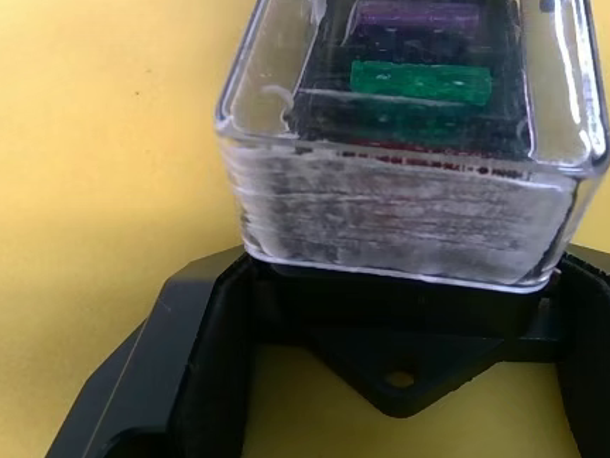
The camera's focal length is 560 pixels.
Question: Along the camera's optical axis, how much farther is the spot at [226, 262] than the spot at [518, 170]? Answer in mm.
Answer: 21 mm

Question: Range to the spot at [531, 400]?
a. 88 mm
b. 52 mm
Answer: a.

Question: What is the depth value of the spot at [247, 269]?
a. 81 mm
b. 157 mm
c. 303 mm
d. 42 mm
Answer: a.

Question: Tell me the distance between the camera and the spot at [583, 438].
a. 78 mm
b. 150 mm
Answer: a.

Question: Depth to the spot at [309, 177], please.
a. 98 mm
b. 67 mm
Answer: b.

